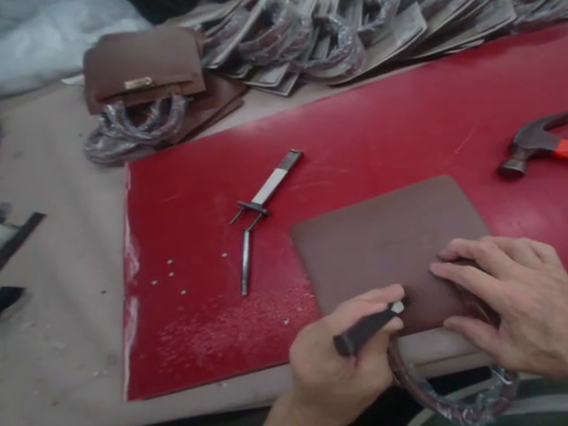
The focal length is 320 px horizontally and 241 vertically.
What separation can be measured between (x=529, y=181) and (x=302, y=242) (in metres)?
0.244

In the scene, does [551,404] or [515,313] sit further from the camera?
[551,404]

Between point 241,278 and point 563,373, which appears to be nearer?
point 563,373

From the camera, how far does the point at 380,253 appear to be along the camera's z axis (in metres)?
0.302

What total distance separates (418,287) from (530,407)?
7.14 inches

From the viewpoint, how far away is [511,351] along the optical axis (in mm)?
199

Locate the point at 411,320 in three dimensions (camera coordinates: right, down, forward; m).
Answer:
(0.112, 0.126, 0.270)

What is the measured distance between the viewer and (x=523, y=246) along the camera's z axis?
21.9cm

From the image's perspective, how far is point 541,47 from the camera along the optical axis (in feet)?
1.020

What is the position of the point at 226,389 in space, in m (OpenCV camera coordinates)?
(-0.049, 0.227, 0.348)

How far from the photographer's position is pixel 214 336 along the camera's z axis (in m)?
0.355

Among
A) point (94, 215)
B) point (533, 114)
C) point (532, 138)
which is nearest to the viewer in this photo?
point (532, 138)

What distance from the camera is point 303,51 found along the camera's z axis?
1.437 feet

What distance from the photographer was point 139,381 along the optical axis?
14.86 inches

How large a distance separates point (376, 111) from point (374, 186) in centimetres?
14.0

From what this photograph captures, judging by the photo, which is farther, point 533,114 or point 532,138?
point 533,114

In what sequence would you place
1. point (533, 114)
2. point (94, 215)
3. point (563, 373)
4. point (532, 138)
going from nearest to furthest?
1. point (563, 373)
2. point (532, 138)
3. point (533, 114)
4. point (94, 215)

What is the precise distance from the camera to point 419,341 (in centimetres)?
28.3

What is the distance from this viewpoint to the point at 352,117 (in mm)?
390

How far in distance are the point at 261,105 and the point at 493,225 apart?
0.396 m

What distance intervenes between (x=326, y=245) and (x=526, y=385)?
286 millimetres

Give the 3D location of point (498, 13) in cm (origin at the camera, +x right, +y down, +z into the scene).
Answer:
(25.8, -32.7, 32.2)

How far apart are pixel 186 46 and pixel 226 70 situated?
0.068 meters
